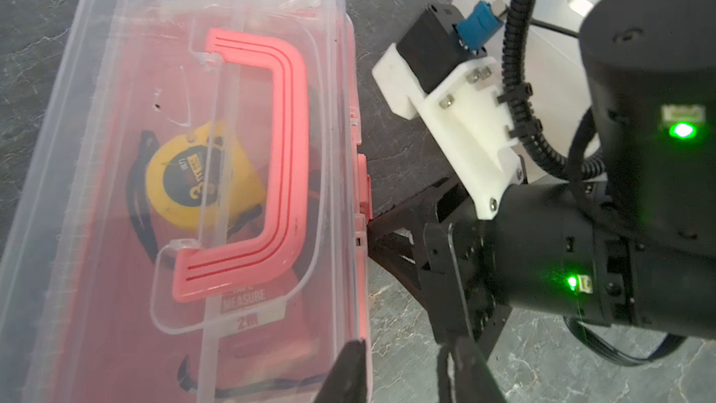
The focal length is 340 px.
### In this wrist-cam shot, is the lid @ (175, 305) right of the fingers? (yes/no)
No

### How far past the fingertips, in the pointing direction, is the lid @ (175, 305) in cm?
2.6

